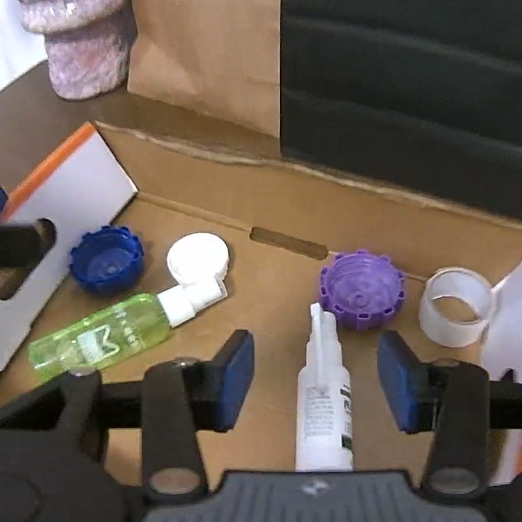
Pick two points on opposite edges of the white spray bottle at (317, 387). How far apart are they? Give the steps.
True span ≈ 2.8 cm
Opposite edges: (297, 387), (350, 387)
Apparent span = 350 − 297 = 53 px
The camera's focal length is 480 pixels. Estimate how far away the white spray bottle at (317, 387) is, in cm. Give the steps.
Depth = focal length × true span ÷ apparent span = 480 × 2.8 ÷ 53 = 25.4 cm
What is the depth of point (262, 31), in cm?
38.0
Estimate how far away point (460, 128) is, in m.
0.339
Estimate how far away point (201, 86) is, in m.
0.441
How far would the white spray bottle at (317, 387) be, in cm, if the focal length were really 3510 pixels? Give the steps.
Depth = focal length × true span ÷ apparent span = 3510 × 2.8 ÷ 53 = 185.4 cm
